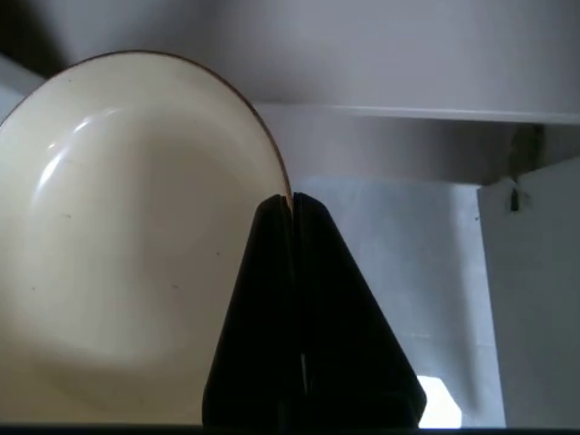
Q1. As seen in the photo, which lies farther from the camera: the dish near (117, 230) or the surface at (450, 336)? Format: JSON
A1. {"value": "surface at (450, 336)"}

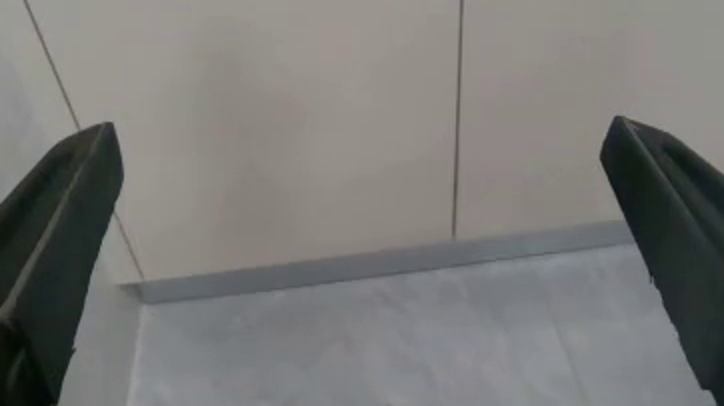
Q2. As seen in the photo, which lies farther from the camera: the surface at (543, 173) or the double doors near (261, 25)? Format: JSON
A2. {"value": "surface at (543, 173)"}

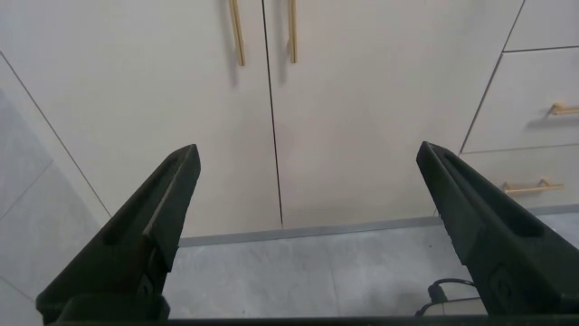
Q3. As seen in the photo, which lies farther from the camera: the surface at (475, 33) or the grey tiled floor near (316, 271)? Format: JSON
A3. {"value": "grey tiled floor near (316, 271)"}

